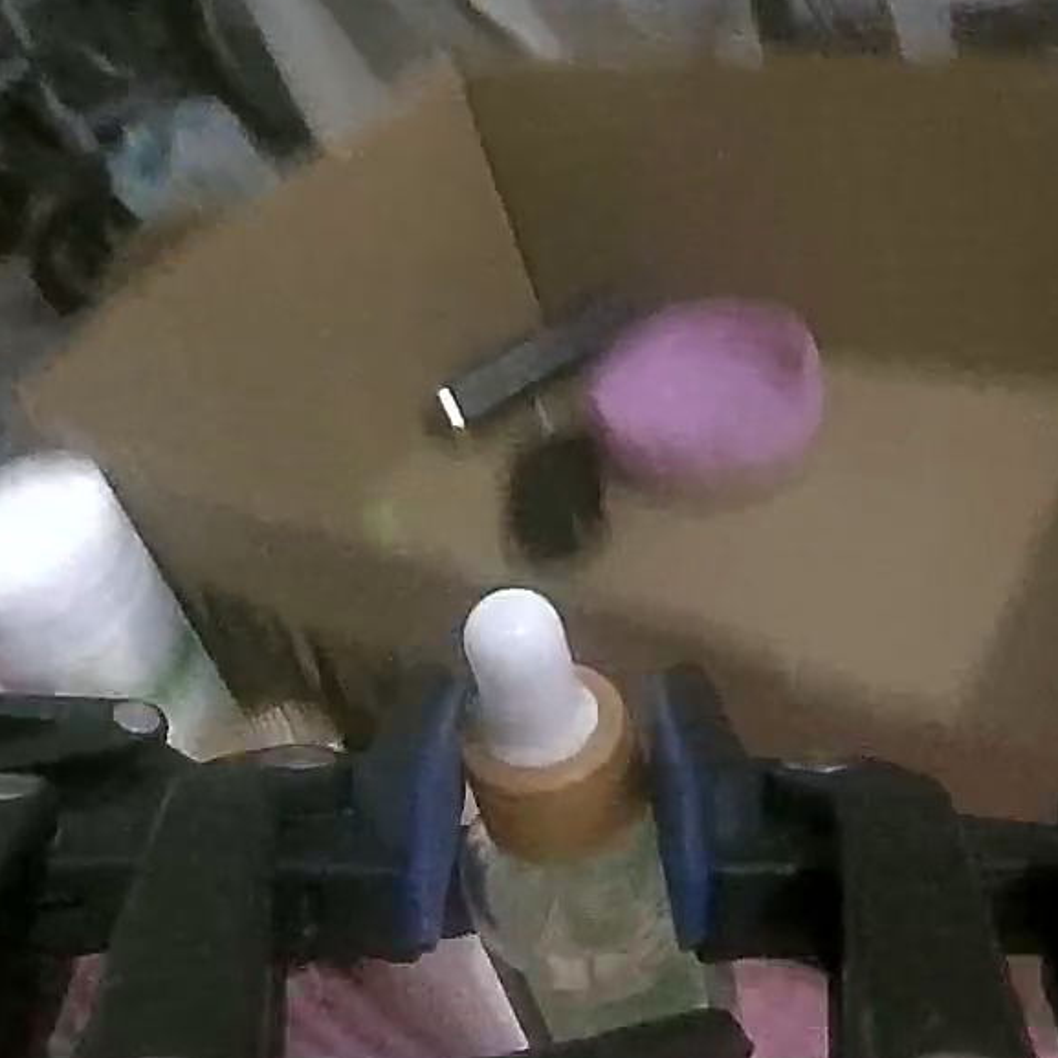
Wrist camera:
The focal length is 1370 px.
**Question:** What's the actual width across the purple bowl?
**Answer:** About 3 in, judging by the image.

**Question:** distance camera the bottle @ (563,846)
**Answer:** About 5 in from the camera.

**Question:** Need depth of the purple bowl from the camera.
**Answer:** Maybe 17 in.

